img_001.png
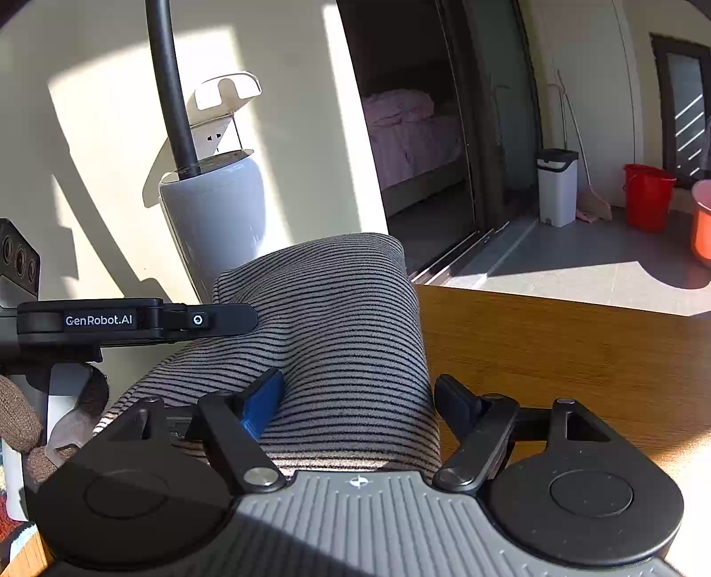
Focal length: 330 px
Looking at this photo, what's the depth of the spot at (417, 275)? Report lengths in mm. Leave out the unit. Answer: 1220
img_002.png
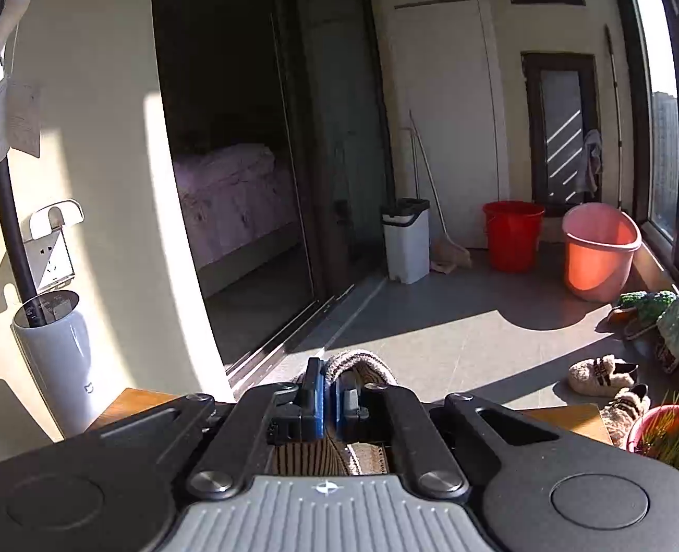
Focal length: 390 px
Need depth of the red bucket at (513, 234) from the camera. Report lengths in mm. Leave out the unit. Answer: 1800
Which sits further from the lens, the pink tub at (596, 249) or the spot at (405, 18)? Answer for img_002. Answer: spot at (405, 18)
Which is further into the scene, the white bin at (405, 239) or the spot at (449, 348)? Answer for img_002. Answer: white bin at (405, 239)
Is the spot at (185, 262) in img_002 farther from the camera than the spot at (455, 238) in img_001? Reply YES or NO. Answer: NO
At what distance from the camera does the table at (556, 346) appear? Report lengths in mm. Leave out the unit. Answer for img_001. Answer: 198
